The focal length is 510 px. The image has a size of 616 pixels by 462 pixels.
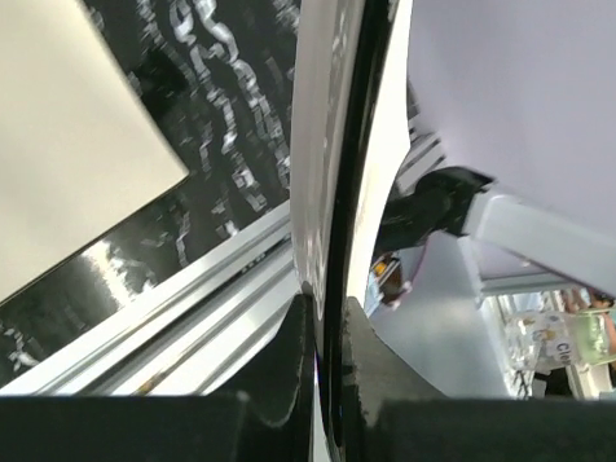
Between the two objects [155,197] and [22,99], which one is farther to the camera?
[155,197]

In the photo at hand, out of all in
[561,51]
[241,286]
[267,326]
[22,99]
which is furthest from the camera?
[561,51]

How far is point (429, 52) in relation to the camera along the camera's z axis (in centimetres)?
79.8

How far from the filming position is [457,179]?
0.527m

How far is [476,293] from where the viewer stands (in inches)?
35.07

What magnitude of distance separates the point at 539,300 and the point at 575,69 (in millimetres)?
463

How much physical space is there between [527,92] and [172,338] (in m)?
0.647

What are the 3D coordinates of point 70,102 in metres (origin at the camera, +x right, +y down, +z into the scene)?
(-0.150, -0.081, 0.327)

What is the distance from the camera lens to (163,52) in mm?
428

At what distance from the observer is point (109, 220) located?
337 mm

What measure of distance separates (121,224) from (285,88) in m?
0.265

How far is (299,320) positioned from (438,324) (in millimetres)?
670

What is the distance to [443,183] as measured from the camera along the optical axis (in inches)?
20.99

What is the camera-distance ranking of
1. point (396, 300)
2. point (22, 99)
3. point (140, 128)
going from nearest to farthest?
1. point (22, 99)
2. point (140, 128)
3. point (396, 300)

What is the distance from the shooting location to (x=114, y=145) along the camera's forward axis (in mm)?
345

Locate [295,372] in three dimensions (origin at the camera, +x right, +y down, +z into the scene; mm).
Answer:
(-2, 27, 96)

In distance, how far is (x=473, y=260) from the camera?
2.952 ft

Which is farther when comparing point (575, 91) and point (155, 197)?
point (575, 91)

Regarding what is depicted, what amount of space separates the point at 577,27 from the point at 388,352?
0.767 metres

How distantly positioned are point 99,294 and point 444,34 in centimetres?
65.6

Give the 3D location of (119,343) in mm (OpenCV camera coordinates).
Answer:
(-130, 78, 356)

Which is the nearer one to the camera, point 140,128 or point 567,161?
point 140,128

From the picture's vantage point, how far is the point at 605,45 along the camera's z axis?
68.0 centimetres
